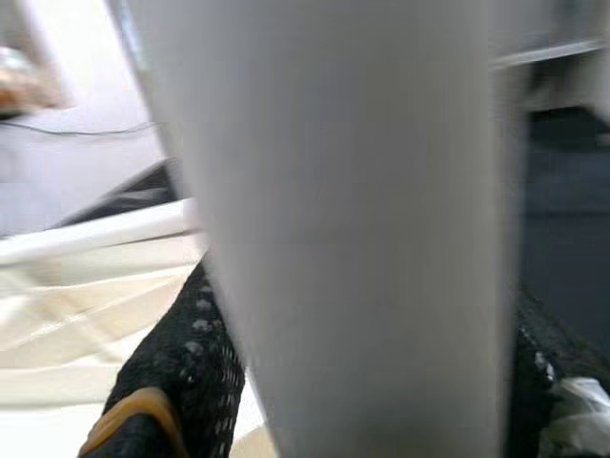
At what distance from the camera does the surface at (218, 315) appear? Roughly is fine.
7 centimetres
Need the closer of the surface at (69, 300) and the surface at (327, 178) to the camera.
The surface at (327, 178)
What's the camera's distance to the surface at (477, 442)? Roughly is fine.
6 centimetres
